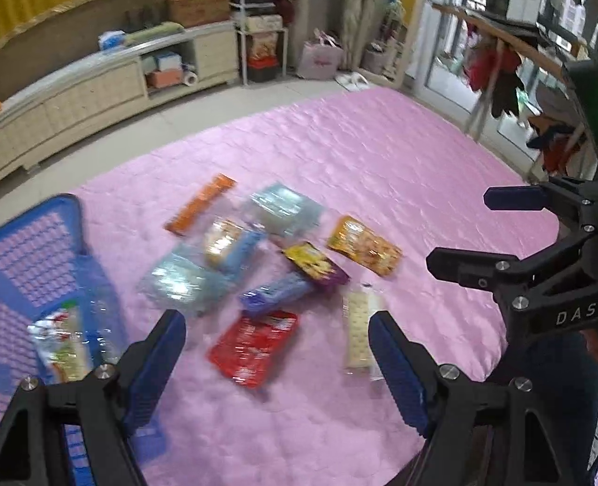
> Along the viewing direction, how far away is pixel (361, 420)? Tell me briefly.
Judging by eye, pixel (361, 420) is 230 mm from the camera.
> How far is pixel (135, 39) from me, looking through this camera? Tell me briefly.
Pixel (135, 39) lies at roughly 1005 mm from the camera.
> Pixel (376, 452) or pixel (91, 288): which one is nearer the camera? Answer in a sentence.
Of the two, pixel (376, 452) and pixel (91, 288), the one nearest the camera is pixel (91, 288).
> Compare the depth of pixel (164, 348) and pixel (87, 51); which is closer to the camera? Answer in a sentence.
The nearer to the camera, of pixel (164, 348) and pixel (87, 51), is pixel (164, 348).
> From where this photo was taken, how far away is pixel (147, 81)? Tell me briefly.
Pixel (147, 81) has a depth from the camera of 1255 mm.
